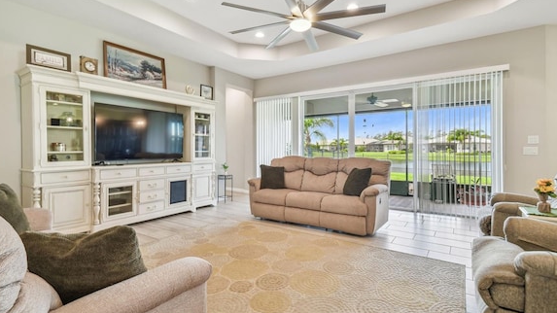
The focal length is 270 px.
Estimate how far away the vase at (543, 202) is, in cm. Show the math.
Endpoints: (544, 193), (544, 213)
True size ~ 16.0 cm
Apparent size = 213 - 193 = 20 px
Distance = focal length * true size / apparent size = 270 * 16.0 / 20 = 216.0 cm
